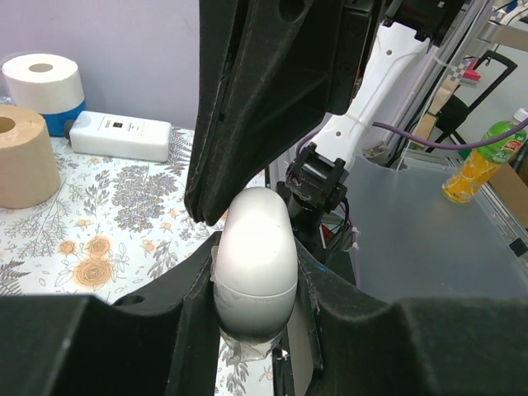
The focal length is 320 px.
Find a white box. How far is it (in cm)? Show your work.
Pixel: (121, 134)
Endpoints: (70, 130), (169, 142)
Apparent span = sqrt((169 - 70)^2 + (142 - 130)^2) = 100 px
Real span ≈ 16.4 cm
Distance = focal length * real span / apparent span = 320 * 16.4 / 100 = 52.5 cm
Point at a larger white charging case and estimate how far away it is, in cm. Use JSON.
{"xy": [254, 247], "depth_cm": 9.1}
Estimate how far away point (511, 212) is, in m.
0.744
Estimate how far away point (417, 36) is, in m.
0.396
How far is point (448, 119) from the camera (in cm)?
171.7
